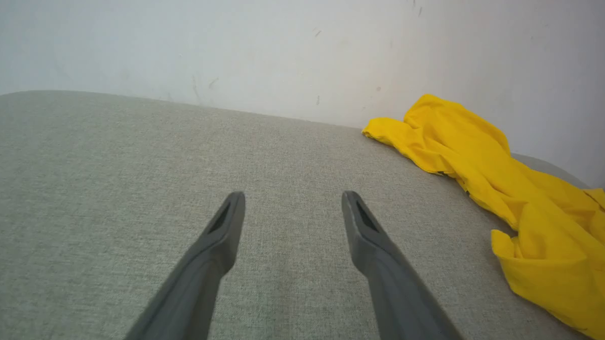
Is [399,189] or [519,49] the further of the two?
[519,49]

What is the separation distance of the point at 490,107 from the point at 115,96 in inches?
30.31

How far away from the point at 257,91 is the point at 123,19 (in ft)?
0.90

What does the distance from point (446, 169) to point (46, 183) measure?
1.378 feet

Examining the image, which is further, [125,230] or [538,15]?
[538,15]

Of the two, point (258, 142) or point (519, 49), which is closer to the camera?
point (258, 142)

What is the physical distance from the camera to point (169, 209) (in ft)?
0.67

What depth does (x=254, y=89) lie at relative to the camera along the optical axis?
533mm

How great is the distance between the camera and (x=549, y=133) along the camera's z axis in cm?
62.1

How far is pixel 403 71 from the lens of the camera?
518mm

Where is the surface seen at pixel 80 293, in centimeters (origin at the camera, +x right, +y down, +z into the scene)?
(-13.6, 7.6, 14.9)

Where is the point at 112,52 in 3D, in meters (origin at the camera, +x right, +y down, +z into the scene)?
(-0.378, -0.233, 0.474)

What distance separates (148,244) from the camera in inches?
7.06

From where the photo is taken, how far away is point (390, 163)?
1.097 feet

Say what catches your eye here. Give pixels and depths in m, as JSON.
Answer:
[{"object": "white wall", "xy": [233, 38], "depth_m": 0.470}]

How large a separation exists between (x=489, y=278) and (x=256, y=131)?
1.000ft

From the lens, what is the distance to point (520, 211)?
0.25 m

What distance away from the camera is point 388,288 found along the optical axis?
6.5 cm
